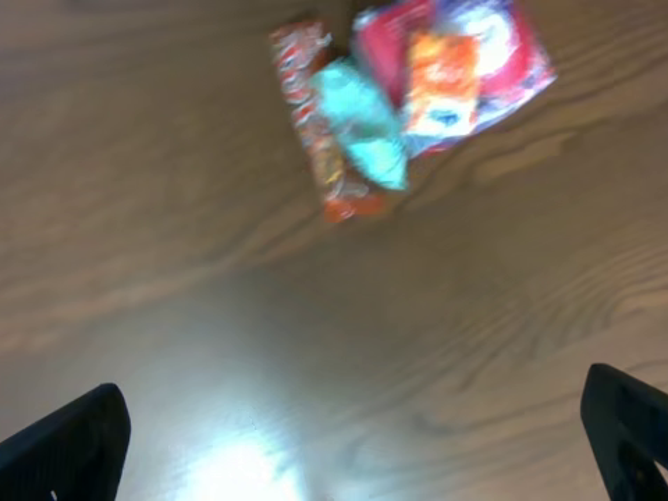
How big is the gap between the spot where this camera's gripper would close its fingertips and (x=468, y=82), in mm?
303

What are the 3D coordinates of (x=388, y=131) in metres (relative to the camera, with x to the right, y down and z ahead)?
(0.045, -0.096, 0.362)

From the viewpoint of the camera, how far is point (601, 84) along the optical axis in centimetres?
44.3

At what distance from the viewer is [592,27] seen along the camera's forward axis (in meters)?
0.441

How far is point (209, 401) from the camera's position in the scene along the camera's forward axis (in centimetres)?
39.4

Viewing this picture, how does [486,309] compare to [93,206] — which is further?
[486,309]

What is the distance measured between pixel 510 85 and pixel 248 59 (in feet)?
0.740

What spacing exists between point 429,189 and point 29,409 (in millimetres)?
391

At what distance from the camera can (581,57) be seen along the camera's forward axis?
0.440m

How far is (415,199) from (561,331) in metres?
0.196

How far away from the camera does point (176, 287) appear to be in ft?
1.279

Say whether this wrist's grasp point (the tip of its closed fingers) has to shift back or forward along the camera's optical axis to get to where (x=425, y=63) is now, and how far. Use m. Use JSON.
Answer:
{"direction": "forward", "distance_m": 0.238}

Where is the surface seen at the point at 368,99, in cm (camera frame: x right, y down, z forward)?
(2.8, -12.1, 36.1)

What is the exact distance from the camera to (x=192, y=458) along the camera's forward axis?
39.2 centimetres

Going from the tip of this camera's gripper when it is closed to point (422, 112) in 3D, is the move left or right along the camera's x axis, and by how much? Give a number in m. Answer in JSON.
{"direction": "right", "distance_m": 0.066}

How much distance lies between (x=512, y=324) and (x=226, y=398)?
0.902ft

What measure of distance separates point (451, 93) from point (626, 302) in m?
0.292

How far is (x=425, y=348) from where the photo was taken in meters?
0.420

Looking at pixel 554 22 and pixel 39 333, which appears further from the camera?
pixel 554 22

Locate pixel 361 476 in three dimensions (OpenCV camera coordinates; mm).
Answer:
(25, 207, 412)

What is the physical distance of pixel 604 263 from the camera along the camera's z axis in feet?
1.458

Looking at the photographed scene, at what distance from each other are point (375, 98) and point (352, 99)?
0.018 meters

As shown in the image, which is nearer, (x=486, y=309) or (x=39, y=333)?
(x=39, y=333)

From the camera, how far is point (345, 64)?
1.185 ft

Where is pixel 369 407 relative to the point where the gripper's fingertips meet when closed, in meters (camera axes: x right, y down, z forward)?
(0.031, 0.109, 0.318)
